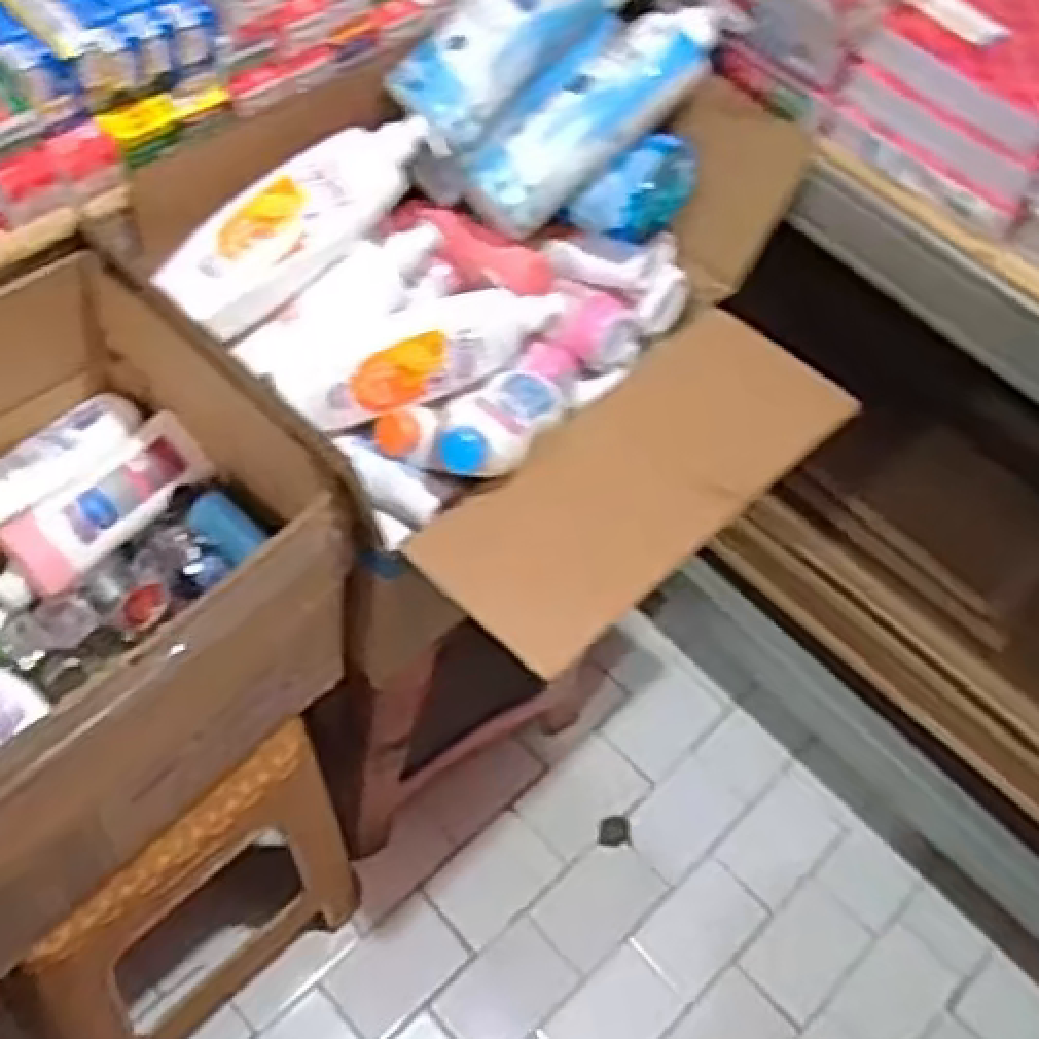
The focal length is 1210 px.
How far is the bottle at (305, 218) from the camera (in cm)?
90.1
